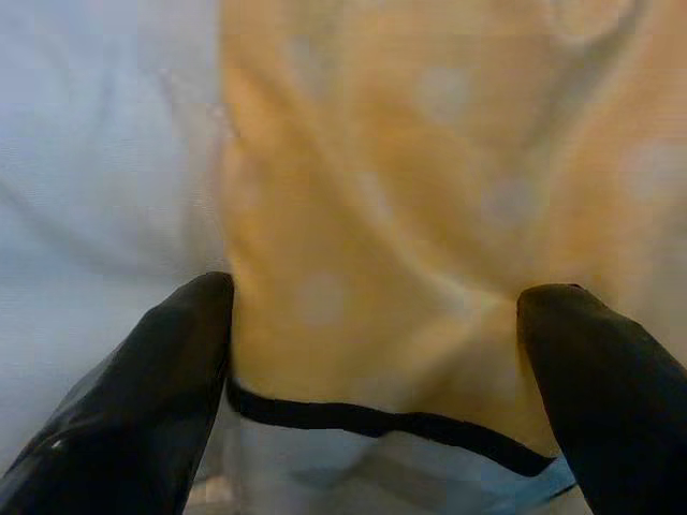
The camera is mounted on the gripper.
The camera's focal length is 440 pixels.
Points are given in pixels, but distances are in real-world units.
The Euclidean distance from the spot at pixel (x=251, y=373) to the spot at pixel (x=323, y=284) measures 0.9 inches.
The distance between the lens and the spot at pixel (x=510, y=156) is 3.5 inches.
The depth at the spot at pixel (x=348, y=241) is 3.4 inches.
As far as I can tell, the spot at pixel (x=323, y=284) is 3.5 inches from the camera.
Seen from the camera, the spot at pixel (x=57, y=87) lies at a depth of 3.6 inches.
